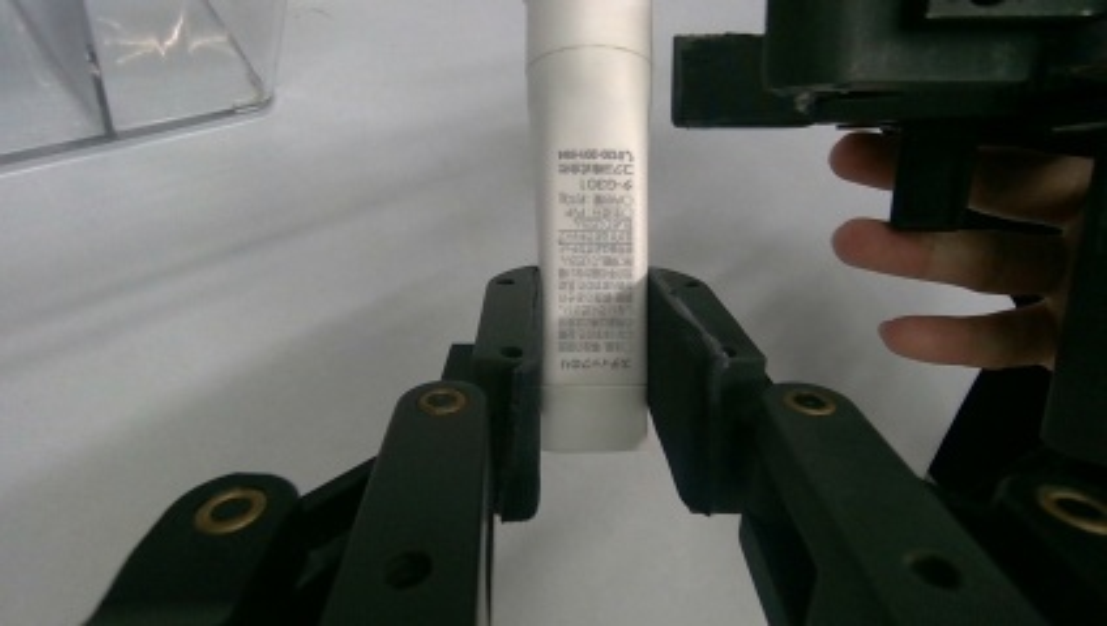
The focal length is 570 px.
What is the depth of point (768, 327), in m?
0.234
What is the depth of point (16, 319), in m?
0.114
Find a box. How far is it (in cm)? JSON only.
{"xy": [121, 69], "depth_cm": 14.4}
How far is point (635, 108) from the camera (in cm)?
10.1
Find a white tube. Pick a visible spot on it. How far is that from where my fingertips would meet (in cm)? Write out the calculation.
Where the fingertips would meet: pixel (604, 323), depth ≈ 11.2 cm
White tube: pixel (588, 35), depth ≈ 9.8 cm
Forward = object depth − fingertip depth = 9.8 − 11.2 = -1.4 cm
Right of the fingertips ≈ -0.4 cm
Down from the fingertips ≈ -5.0 cm
Distance = √(forward² + right² + down²) = √((-1.4)² + (-0.4)² + (-5.0)²) = 5.2 cm
